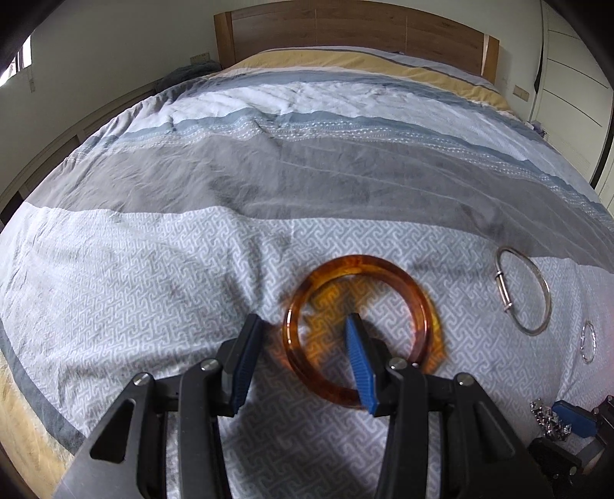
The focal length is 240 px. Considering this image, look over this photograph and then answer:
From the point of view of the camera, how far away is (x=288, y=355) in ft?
0.306

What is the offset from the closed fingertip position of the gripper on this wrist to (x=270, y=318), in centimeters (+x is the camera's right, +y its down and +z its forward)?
(-1.5, -0.7, -2.6)

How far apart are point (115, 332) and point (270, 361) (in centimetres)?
9.3

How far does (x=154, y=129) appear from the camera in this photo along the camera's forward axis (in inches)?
13.45

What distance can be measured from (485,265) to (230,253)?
0.159 meters

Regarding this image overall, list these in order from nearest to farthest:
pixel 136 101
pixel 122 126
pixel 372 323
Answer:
pixel 372 323, pixel 122 126, pixel 136 101

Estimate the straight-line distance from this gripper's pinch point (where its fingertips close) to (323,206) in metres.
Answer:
0.075

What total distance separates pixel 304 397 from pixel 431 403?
0.161 feet

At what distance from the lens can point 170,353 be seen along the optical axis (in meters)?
0.092

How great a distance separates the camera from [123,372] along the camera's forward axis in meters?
0.083

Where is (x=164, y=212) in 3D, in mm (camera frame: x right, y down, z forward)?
(-112, -37, 163)

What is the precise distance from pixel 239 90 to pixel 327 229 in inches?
22.84

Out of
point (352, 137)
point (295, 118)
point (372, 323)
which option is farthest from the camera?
point (295, 118)

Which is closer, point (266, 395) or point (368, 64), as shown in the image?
point (266, 395)

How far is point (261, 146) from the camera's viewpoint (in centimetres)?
22.7

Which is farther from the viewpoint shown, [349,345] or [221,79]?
[221,79]

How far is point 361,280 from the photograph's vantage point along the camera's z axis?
118mm

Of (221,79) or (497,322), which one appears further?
(221,79)

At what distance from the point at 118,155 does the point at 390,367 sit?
45.8 cm

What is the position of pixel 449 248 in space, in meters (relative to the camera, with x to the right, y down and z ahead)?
(0.091, -0.006, 0.127)

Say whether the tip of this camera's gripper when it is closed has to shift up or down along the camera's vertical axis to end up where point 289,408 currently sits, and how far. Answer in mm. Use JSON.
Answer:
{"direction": "down", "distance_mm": 25}

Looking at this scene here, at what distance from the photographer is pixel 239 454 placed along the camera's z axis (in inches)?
2.61

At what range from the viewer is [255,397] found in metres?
0.083

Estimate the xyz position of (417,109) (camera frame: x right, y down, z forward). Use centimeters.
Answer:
(23.2, -30.6, 37.1)

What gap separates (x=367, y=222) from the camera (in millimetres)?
142

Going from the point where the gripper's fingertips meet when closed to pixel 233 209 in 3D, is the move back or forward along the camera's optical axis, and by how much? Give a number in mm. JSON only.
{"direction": "forward", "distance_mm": 27}

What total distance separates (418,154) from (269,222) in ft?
0.601
